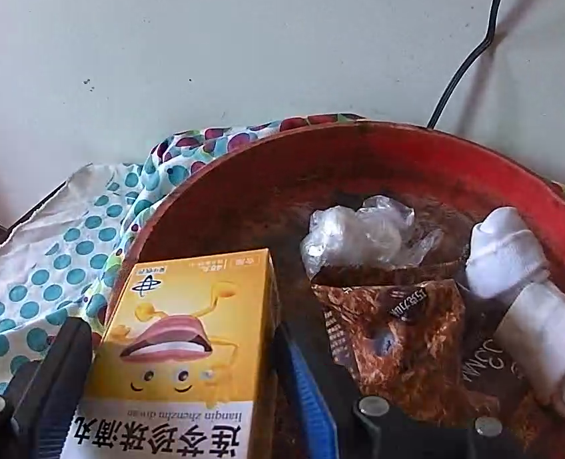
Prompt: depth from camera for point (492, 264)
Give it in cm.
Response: 20.2 centimetres.

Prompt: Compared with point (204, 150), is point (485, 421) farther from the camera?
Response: No.

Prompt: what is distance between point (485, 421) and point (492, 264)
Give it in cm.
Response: 14.5 centimetres.

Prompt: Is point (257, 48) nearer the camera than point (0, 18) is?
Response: Yes.

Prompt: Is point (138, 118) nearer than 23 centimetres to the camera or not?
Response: No.

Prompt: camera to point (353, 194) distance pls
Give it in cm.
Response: 31.4 centimetres.

